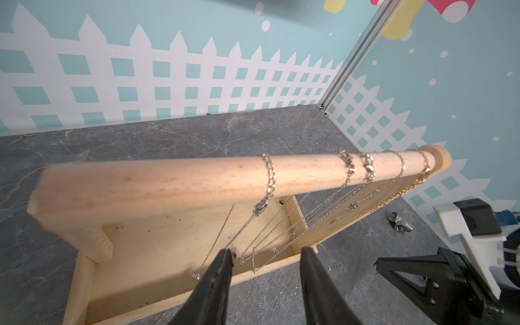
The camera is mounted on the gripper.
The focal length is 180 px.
Centering the tool tip on the jewelry display stand located at (x=139, y=214) calls for a sideways translation of 0.040 metres to the left.
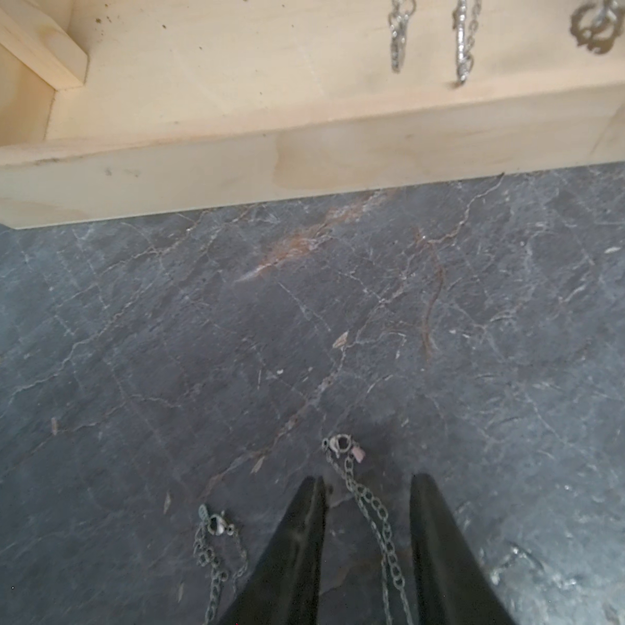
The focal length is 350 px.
Centering the tool tip on the jewelry display stand located at (x=99, y=109) calls for a sideways translation of 0.121 metres to the left.
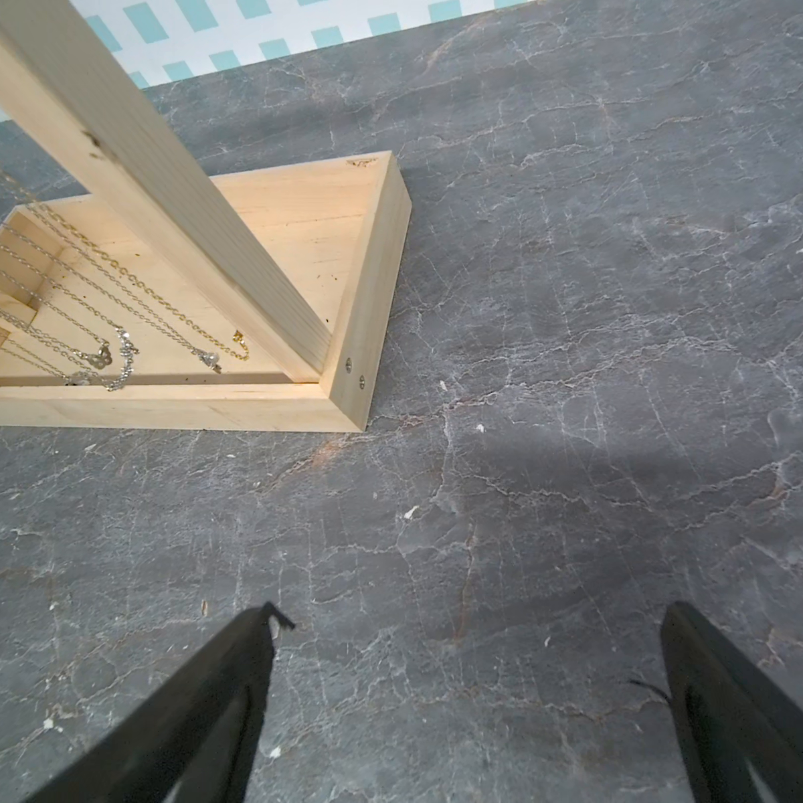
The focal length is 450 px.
Centering the tool tip on the jewelry display stand located at (x=174, y=227) calls for a sideways translation of 0.090 metres to the left.
